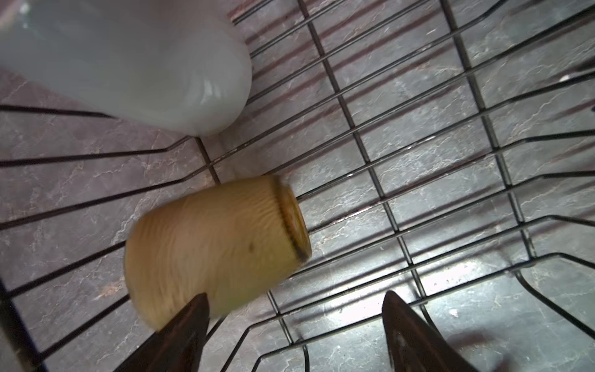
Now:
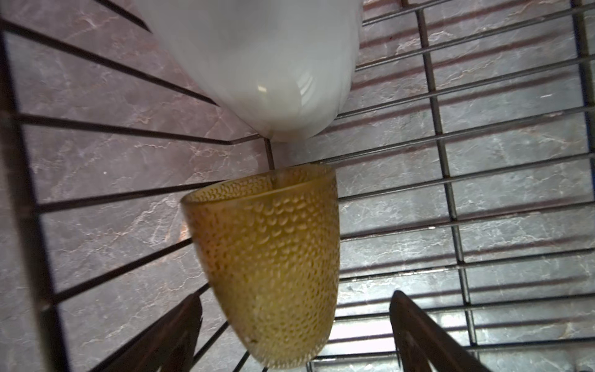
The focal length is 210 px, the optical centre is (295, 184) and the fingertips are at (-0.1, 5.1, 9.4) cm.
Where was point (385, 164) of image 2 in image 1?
[310, 131]
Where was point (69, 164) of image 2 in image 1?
[42, 208]
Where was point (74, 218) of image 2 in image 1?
[60, 254]
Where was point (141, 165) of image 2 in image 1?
[104, 191]
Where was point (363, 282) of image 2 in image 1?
[317, 240]
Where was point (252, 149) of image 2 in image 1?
[194, 150]
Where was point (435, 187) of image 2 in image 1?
[355, 139]
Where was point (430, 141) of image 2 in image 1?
[334, 99]
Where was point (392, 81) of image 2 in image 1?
[298, 55]
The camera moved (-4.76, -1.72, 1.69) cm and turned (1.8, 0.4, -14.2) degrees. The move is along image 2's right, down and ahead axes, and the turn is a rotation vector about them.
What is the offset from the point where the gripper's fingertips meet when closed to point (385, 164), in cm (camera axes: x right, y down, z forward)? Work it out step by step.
Same point in image 1: (310, 131)
Lens distortion: small
Without the rotation = (310, 131) rotated by (-1.8, -0.4, 14.2) degrees = (320, 143)
Parallax in x = 320 - 385 = -65 px
Pixels from centre = 320 - 295 = 25 px
Depth = (focal length × move right - pixels from centre × move ahead) / parallax = (210 × (-4.76) - 25 × 1.69) / (-65) = (-999.6 - 42.25) / (-65) = -1041.85 / (-65) = 16.0 cm
Right of the camera = (x - centre x) × depth / focal length = (385 - 295) × 16.0 / 210 = 6.9 cm
Down from the camera = (y - centre y) × depth / focal length = (164 - 184) × 16.0 / 210 = -1.5 cm
Offset = (right, down, depth) - fingertips = (6.9, -1.5, 16.0) - (-0.1, 5.1, 9.4) = (7.0, -6.6, 6.6) cm
Would closing now pinch that exact spot? no
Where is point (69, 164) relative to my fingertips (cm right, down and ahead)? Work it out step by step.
Same point in image 1: (42, 208)
Lens distortion: small
Without the rotation = (42, 208) rotated by (-1.8, -0.4, 14.2) degrees = (40, 151)
Parallax in x = 40 - 69 = -29 px
Pixels from centre = 40 - 295 = -255 px
Depth = (focal length × move right - pixels from centre × move ahead) / parallax = (210 × (-4.76) - (-255) × 1.69) / (-29) = (-999.6 - (-430.95)) / (-29) = -568.65 / (-29) = 19.6 cm
Right of the camera = (x - centre x) × depth / focal length = (69 - 295) × 19.6 / 210 = -21.1 cm
Down from the camera = (y - centre y) × depth / focal length = (164 - 184) × 19.6 / 210 = -1.9 cm
Offset = (right, down, depth) - fingertips = (-21.1, -1.9, 19.6) - (-0.1, 5.1, 9.4) = (-21.0, -7.0, 10.2) cm
Would closing now pinch that exact spot? no
